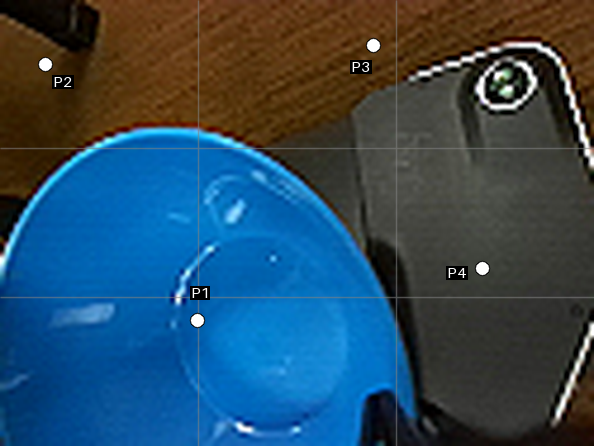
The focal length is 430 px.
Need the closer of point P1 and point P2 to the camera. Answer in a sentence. Point P1 is the nearer one.
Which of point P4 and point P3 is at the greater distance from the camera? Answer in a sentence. It's point P3.
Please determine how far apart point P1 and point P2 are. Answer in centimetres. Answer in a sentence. I'd say 120.6 centimeters.
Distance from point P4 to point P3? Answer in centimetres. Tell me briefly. Somewhere around 47.9 centimeters.
